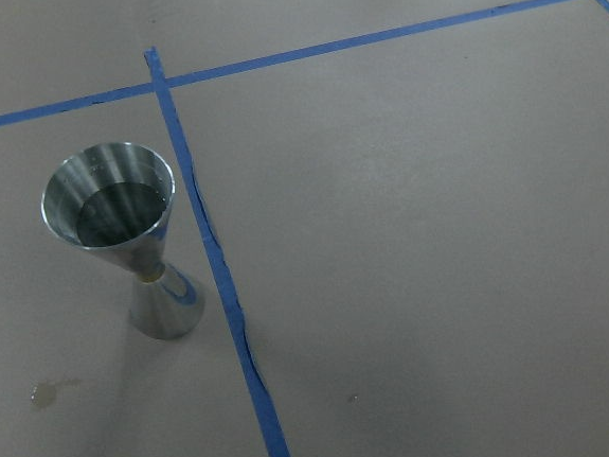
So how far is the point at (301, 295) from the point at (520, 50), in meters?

The distance is about 0.285 m.

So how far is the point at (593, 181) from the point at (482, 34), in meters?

The distance is about 0.157 m.

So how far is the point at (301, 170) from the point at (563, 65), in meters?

The distance is about 0.242 m.

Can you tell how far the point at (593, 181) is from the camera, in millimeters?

About 345 mm.

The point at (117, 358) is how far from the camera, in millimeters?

Estimated at 266 mm.

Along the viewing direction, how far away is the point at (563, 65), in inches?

Roughly 15.8 in.

